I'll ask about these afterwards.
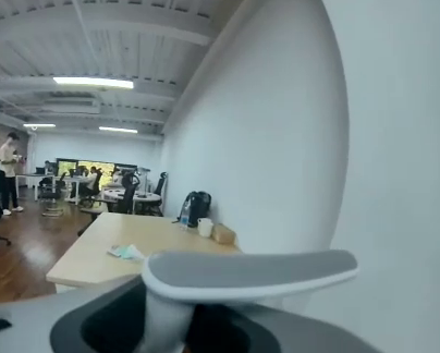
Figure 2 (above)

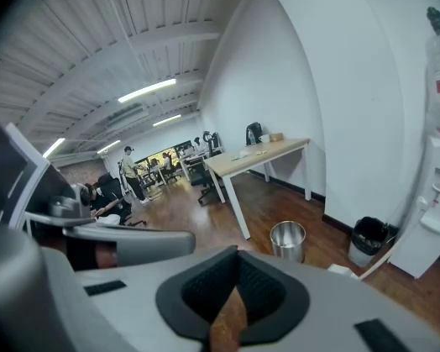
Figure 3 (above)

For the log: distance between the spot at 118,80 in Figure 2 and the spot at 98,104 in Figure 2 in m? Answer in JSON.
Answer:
{"answer_m": 2.30}
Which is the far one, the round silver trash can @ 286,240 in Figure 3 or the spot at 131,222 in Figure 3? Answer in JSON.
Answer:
{"answer": "spot at 131,222 in Figure 3"}
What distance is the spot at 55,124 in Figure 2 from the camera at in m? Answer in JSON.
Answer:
{"answer_m": 3.17}
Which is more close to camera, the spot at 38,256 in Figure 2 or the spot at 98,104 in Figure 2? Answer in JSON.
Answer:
{"answer": "spot at 38,256 in Figure 2"}
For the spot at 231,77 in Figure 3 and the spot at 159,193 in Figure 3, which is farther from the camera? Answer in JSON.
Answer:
{"answer": "spot at 159,193 in Figure 3"}
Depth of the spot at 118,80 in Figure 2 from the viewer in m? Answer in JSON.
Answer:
{"answer_m": 1.88}
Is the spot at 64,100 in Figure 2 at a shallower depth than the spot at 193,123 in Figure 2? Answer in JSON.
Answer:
{"answer": false}
